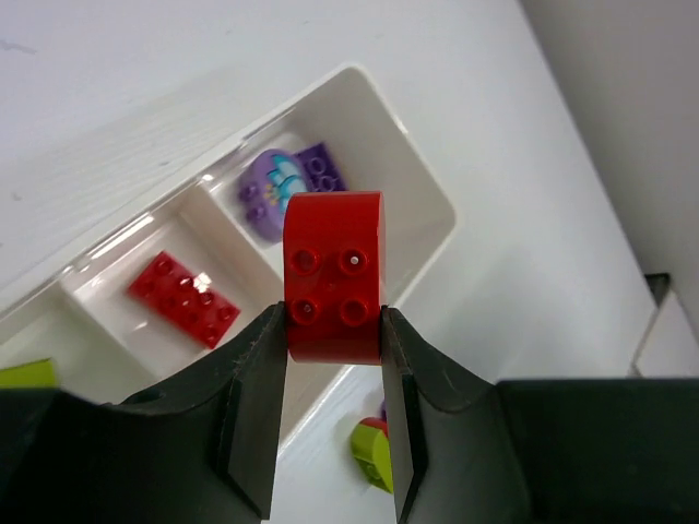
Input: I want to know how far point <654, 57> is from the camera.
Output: 56.3 centimetres, roughly.
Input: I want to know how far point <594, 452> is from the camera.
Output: 3.0 centimetres, roughly.
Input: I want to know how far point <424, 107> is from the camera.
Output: 44.5 centimetres, roughly.
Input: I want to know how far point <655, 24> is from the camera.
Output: 54.4 centimetres, roughly.
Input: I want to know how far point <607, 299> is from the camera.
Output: 60.4 centimetres, roughly.
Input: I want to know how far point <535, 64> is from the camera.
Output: 58.3 centimetres, roughly.
